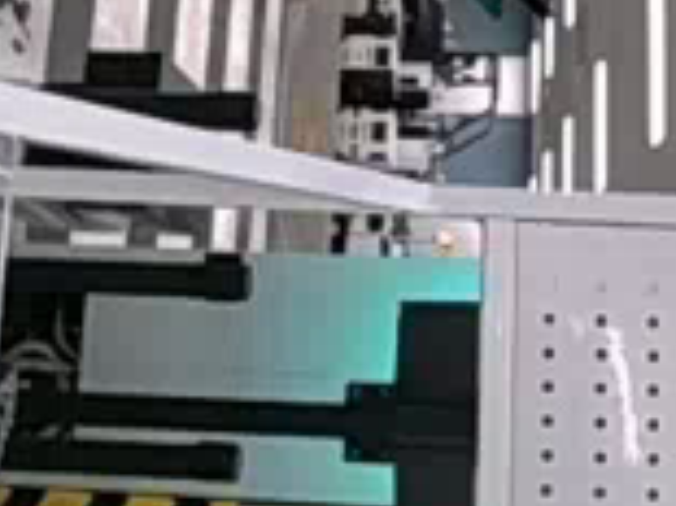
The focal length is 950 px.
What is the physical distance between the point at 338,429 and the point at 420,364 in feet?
0.545

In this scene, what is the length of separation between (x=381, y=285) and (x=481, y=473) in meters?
1.709

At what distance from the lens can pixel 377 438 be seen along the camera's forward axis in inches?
54.13

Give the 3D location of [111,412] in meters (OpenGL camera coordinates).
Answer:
(-0.324, -0.225, -1.407)

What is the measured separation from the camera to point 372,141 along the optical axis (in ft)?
27.382

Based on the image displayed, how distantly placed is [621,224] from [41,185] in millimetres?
291

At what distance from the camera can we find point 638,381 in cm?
45.4

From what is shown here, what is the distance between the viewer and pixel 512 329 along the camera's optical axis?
1.515ft

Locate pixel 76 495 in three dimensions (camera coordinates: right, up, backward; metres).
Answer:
(-0.587, -0.540, -2.228)

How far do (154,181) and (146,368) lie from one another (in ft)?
5.767

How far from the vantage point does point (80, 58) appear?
3.179 meters

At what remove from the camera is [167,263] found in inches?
41.73

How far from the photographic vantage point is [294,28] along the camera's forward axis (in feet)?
22.276

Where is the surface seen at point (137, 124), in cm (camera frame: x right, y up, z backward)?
(-6.8, 4.5, -32.5)

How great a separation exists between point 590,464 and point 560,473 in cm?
1.5

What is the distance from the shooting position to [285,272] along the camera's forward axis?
218.7 centimetres

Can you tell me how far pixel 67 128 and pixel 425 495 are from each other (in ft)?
3.993

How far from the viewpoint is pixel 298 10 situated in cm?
681.8
